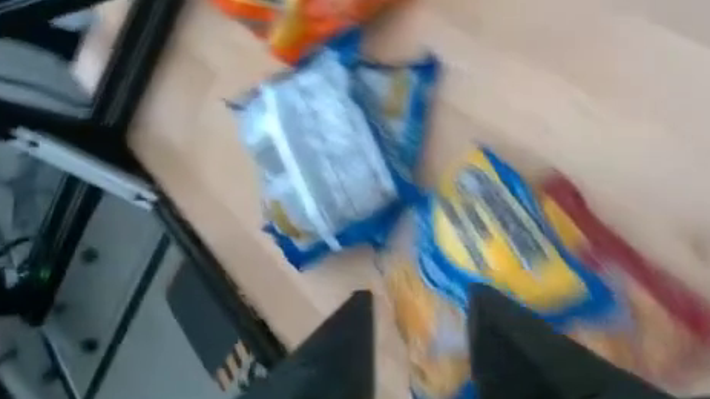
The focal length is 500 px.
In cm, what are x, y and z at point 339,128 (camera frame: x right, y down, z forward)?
(-1.0, -4.7, 33.2)

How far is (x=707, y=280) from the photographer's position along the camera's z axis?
0.802 feet

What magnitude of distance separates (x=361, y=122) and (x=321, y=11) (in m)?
0.106

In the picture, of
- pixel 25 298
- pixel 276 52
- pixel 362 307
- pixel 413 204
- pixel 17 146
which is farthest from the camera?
pixel 25 298

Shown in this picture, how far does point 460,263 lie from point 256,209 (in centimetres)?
24.8

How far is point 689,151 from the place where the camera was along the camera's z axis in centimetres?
25.8

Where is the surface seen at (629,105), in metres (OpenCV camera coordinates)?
(0.157, -0.054, 0.280)

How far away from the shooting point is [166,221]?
21.18 inches

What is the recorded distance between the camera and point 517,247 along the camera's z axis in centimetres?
25.0

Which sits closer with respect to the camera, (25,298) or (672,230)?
(672,230)

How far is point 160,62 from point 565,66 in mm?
463

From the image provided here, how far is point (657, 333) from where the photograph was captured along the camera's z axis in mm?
254

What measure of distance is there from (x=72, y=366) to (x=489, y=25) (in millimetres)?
2690

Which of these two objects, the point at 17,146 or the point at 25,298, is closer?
the point at 17,146

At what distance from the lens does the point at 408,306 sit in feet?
0.925

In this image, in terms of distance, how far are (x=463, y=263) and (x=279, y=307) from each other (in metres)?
0.215

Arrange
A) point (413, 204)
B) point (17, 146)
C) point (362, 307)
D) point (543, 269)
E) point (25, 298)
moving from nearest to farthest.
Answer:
point (362, 307) < point (543, 269) < point (413, 204) < point (17, 146) < point (25, 298)

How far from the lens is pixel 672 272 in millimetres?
255

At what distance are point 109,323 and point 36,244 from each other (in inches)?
72.21

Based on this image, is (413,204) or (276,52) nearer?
(413,204)

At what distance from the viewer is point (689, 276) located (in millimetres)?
250

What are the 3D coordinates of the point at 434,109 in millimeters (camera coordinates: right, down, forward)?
(57, -64, 358)

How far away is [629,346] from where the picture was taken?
26.1 centimetres
